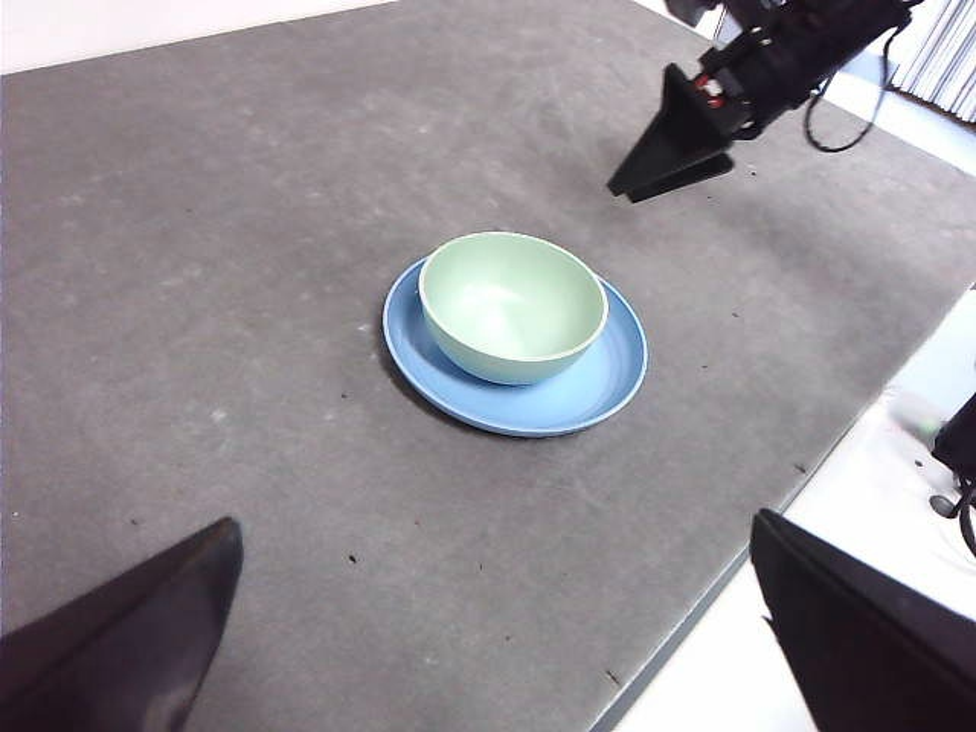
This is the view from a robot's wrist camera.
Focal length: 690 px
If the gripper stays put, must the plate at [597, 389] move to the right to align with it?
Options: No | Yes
No
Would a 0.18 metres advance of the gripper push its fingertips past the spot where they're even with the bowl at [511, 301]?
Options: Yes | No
No
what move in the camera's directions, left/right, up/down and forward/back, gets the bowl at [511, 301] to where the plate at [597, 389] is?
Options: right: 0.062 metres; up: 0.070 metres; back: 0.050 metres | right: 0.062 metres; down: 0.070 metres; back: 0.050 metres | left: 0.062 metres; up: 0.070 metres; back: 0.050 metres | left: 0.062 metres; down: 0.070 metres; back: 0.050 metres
right: 0.062 metres; down: 0.070 metres; back: 0.050 metres
